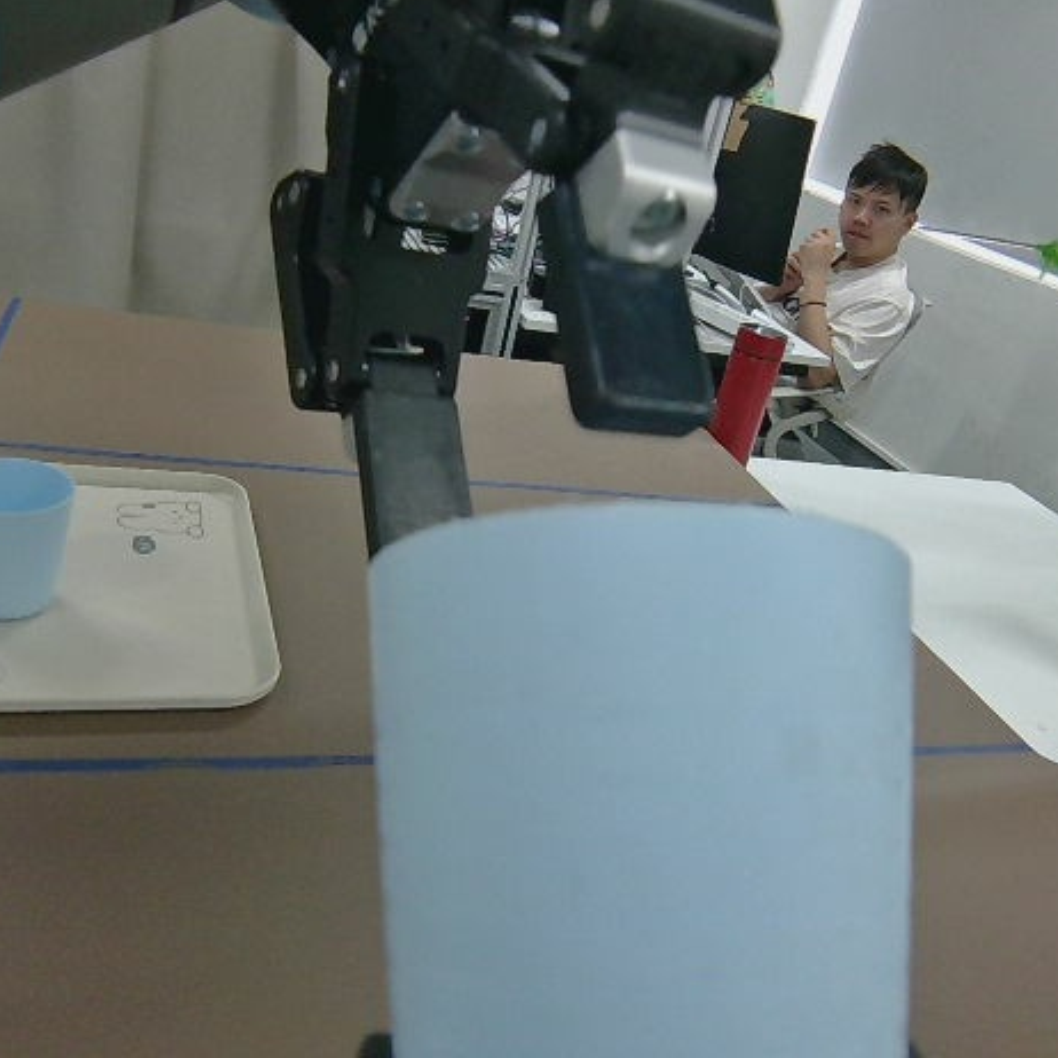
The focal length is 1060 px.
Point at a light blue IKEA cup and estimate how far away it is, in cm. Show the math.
Position in the image: (5, 507)
Edges: (5, 459), (5, 619)
Span in the image = 619 - 459 = 160 px
True span ≈ 10.5 cm
Depth = focal length · true span / span in the image = 1060 · 10.5 / 160 = 69.6 cm
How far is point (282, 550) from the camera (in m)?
0.831
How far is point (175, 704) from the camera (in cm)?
63.4
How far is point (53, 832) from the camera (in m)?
0.529
